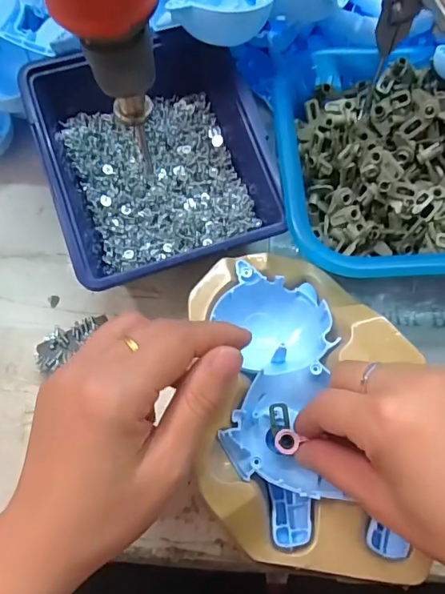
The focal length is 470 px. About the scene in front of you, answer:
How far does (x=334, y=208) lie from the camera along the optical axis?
327 millimetres

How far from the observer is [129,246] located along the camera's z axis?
332mm

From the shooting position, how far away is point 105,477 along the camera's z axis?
183mm

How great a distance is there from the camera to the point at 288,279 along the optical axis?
12.21 inches

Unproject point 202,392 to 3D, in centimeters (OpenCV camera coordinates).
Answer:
(-0.9, 4.2, 20.3)

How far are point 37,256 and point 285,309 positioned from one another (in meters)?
0.19

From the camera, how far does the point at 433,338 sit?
32.9 centimetres

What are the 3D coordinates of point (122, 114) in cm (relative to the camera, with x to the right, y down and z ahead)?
(-3.9, -7.2, 18.3)

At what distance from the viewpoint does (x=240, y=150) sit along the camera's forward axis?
1.156ft

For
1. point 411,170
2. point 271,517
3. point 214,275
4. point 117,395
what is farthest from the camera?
point 411,170

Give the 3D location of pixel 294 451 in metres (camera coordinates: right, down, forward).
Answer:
(0.040, 0.086, 0.258)

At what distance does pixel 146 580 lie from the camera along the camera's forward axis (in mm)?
378

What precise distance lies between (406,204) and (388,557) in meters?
0.22

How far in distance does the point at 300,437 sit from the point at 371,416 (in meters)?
0.07

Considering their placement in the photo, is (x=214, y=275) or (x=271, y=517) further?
(x=214, y=275)

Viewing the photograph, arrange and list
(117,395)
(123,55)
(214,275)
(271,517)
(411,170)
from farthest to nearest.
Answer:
(411,170) > (214,275) > (271,517) > (117,395) > (123,55)

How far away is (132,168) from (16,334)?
0.477ft

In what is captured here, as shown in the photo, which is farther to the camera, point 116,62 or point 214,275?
point 214,275

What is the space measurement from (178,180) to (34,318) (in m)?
0.14

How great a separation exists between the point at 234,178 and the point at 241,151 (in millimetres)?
22

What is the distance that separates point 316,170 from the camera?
13.25 inches

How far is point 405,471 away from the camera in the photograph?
0.613 ft

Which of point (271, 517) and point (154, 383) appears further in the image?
point (271, 517)
